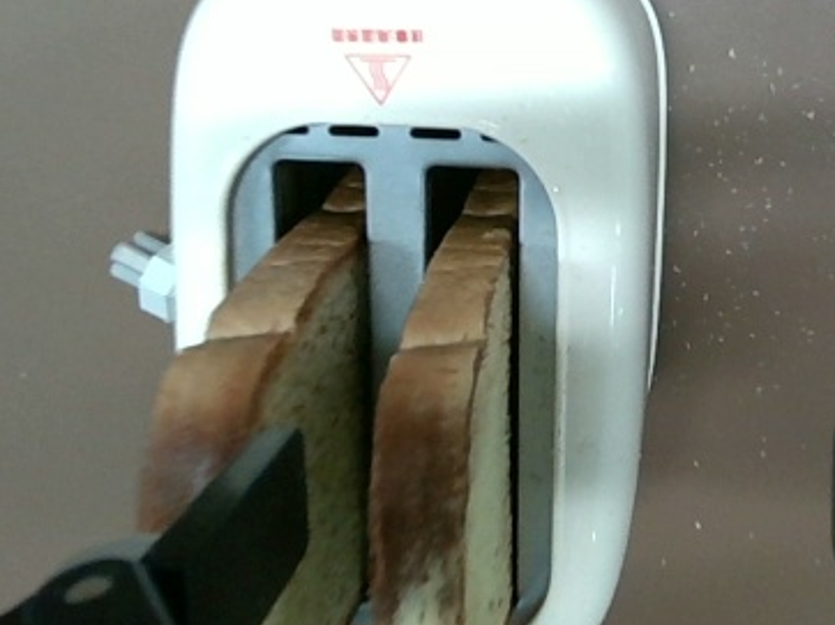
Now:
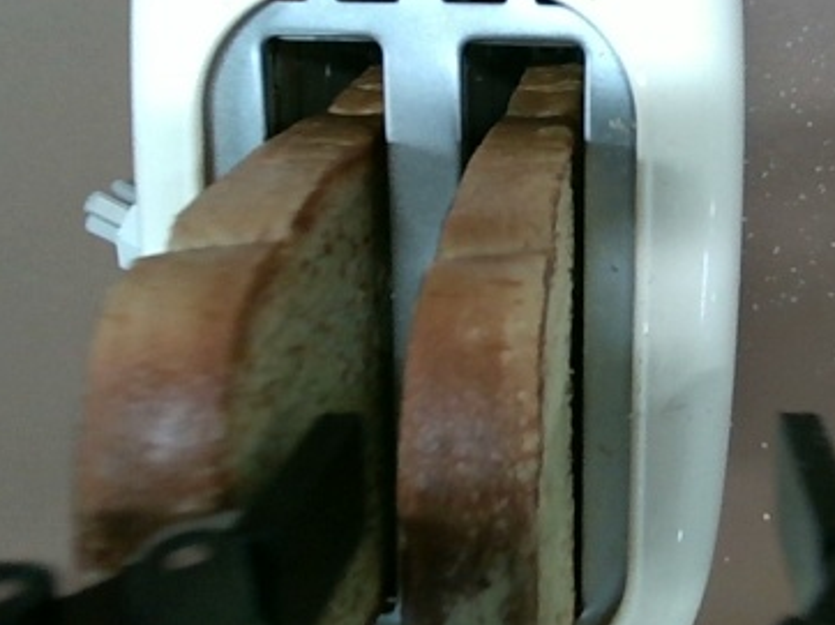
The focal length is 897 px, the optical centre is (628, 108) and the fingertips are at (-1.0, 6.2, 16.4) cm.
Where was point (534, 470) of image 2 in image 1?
[462, 502]
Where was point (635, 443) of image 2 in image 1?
[556, 473]
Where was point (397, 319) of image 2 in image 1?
[375, 375]
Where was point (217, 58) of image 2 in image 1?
[238, 177]
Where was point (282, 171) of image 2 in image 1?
[288, 273]
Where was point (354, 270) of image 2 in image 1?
[343, 341]
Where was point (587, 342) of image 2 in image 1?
[521, 393]
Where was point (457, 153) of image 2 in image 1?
[422, 249]
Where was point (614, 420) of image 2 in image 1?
[542, 454]
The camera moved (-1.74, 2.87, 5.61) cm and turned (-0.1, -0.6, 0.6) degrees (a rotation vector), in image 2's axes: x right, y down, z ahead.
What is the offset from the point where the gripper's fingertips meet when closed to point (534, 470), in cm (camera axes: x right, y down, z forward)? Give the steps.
Match in image 1: (462, 502)
Lens distortion: small
Without the rotation = (462, 502) rotated by (0.1, 0.6, -0.6) degrees = (476, 501)
Disparity in x = 476 - 534 = -58 px
Pixels from centre = 476 - 628 = -152 px
Depth = (focal length * move right - pixels from centre * move ahead) / disparity = (897 * (-1.74) - (-152) * 5.61) / (-58) = (-1560.78 - (-852.72)) / (-58) = -708.06 / (-58) = 12.2 cm
Right of the camera = (x - centre x) * depth / focal length = (534 - 628) * 12.2 / 897 = -1.3 cm
Down from the camera = (y - centre y) * depth / focal length = (470 - 108) * 12.2 / 897 = 4.9 cm
Offset = (right, down, depth) - fingertips = (-1.3, 4.9, 12.2) - (-1.0, 6.2, 16.4) = (-0.3, -1.3, -4.2) cm
Between the fingers? maybe
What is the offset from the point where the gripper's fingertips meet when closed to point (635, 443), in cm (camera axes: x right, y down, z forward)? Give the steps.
Match in image 1: (556, 473)
Lens distortion: small
Without the rotation = (556, 473) rotated by (0.1, 0.6, -0.6) degrees = (569, 472)
Disparity in x = 569 - 635 = -66 px
Pixels from centre = 569 - 628 = -59 px
Depth = (focal length * move right - pixels from centre * move ahead) / disparity = (897 * (-1.74) - (-59) * 5.61) / (-66) = (-1560.78 - (-330.99)) / (-66) = -1229.79 / (-66) = 18.6 cm
Right of the camera = (x - centre x) * depth / focal length = (635 - 628) * 18.6 / 897 = 0.1 cm
Down from the camera = (y - centre y) * depth / focal length = (443 - 108) * 18.6 / 897 = 6.9 cm
Offset = (right, down, depth) - fingertips = (0.1, 6.9, 18.6) - (-1.0, 6.2, 16.4) = (1.1, 0.7, 2.2) cm
Between the fingers? no
